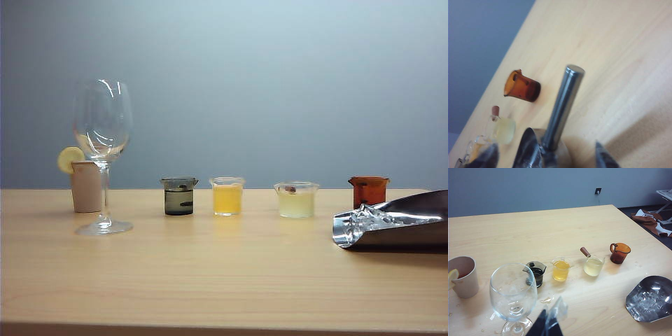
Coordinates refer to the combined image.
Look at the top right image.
Question: I need to know whether the amber cup at [522, 86] is less than 20 inches from the hand's fingertips. (yes/no)
Answer: Yes.

